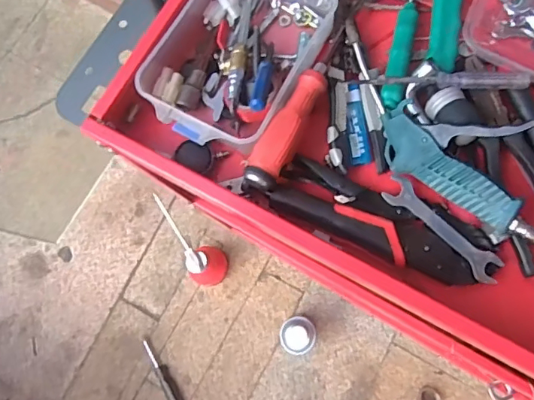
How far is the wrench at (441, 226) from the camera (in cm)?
44.6
